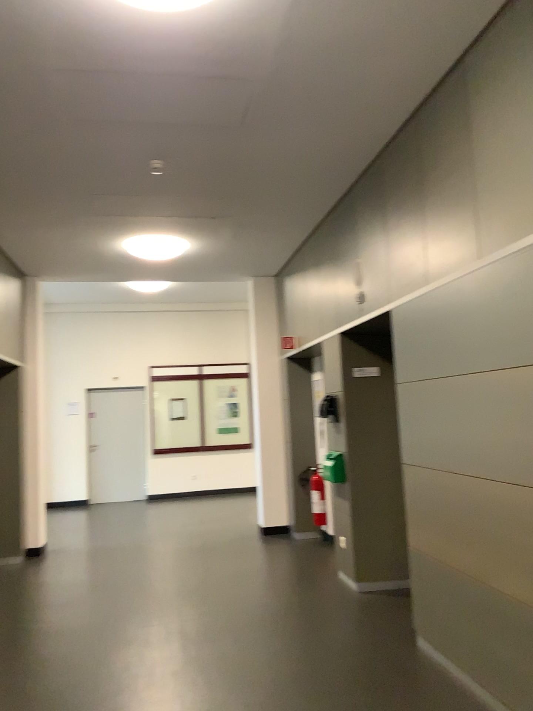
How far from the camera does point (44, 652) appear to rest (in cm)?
368

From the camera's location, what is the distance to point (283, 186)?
4348 millimetres

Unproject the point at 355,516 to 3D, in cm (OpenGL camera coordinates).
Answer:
(71, -131, -477)

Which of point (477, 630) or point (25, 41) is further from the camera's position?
point (477, 630)

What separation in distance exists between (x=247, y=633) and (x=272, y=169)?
3.07 m

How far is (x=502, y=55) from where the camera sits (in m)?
2.53

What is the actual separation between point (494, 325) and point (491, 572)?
1.13 metres

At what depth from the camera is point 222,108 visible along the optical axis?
322cm

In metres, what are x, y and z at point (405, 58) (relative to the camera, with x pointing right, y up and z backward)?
(0.67, 1.43, -2.87)

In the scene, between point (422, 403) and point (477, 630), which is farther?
point (422, 403)

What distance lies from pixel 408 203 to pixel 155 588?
355cm

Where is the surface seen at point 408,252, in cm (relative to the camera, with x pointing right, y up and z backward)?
(83, 59, -350)

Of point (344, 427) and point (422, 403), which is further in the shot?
point (344, 427)

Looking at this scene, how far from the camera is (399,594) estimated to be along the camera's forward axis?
4473 millimetres

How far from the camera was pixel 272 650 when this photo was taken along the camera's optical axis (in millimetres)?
3566

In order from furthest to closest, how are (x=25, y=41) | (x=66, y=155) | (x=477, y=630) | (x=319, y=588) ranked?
(x=319, y=588) → (x=66, y=155) → (x=477, y=630) → (x=25, y=41)

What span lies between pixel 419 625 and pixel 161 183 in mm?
3319

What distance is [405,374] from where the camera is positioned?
3.62m

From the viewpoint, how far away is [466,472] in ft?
9.51

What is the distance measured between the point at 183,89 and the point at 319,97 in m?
0.72

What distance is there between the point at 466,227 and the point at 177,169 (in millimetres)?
2012

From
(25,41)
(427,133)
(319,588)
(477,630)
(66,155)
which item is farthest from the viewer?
(319,588)

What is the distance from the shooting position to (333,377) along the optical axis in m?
4.90
